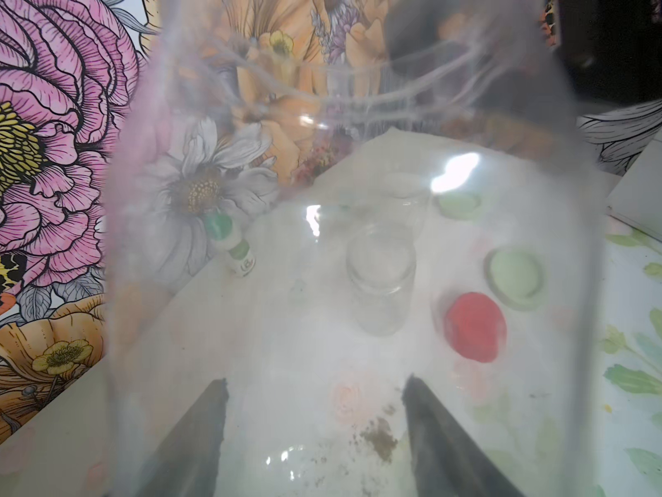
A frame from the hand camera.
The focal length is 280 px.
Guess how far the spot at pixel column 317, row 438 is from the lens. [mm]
The spot at pixel column 317, row 438 sits about 329 mm away.

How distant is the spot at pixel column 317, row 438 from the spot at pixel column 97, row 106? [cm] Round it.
I get 44 cm.

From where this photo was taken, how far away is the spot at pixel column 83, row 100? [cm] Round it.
Approximately 29 cm.

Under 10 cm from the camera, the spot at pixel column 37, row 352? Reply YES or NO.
NO

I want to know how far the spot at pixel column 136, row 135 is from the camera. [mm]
It's 340 mm away.

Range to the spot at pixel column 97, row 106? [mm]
Depth: 298 mm.

